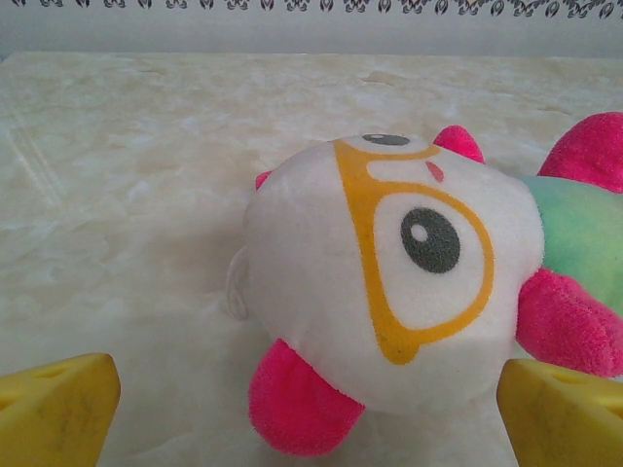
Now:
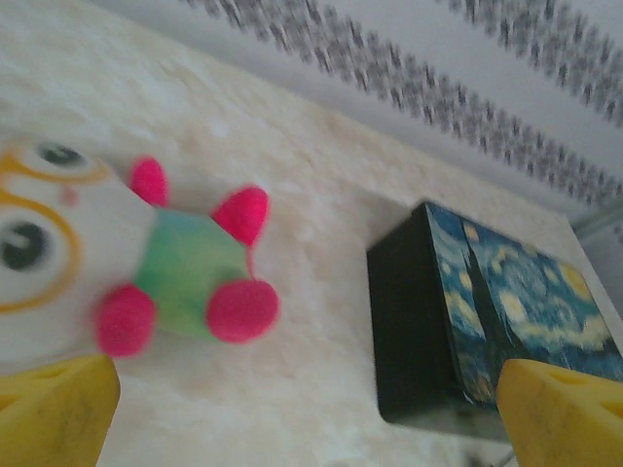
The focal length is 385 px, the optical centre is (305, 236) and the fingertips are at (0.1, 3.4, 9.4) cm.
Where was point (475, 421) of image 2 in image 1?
out of view
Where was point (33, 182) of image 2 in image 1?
[393, 164]
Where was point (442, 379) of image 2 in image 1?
out of view
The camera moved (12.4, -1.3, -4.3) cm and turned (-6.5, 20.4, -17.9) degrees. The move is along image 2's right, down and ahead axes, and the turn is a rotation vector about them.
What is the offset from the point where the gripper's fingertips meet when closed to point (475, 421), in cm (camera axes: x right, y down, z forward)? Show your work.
In image 1: out of view, so can't triangulate
Estimated depth ≈ 27.9 cm
Right of the camera ≈ 12.5 cm
Down from the camera ≈ 13.6 cm
Offset = (right, down, depth) − fingertips = (12.5, 13.6, 27.9) − (0.1, 3.4, 9.4) = (12.4, 10.2, 18.5) cm
Would closing now pinch that exact spot? no
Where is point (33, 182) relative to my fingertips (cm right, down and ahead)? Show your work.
In image 1: (393, 164)
Lens distortion: small
With the camera's turn undone = (393, 164) rotated by (6.5, -20.4, 17.9) degrees = (281, 130)
Shift in x = 281 − 33 = 248 px
Pixels from centre = 281 − 305 = -24 px
Depth = (focal length × move right − pixels from centre × move ahead) ÷ shift = (385 × 12.4 − (-24) × (-4.3)) ÷ 248 = (4774 − 103.2) ÷ 248 = 4670.8 ÷ 248 = 18.8 cm
Right of the camera ≈ -13.5 cm
Down from the camera ≈ -2.7 cm
Offset = (right, down, depth) − fingertips = (-13.5, -2.7, 18.8) − (0.1, 3.4, 9.4) = (-13.6, -6.1, 9.4) cm
Would closing now pinch that exact spot? no
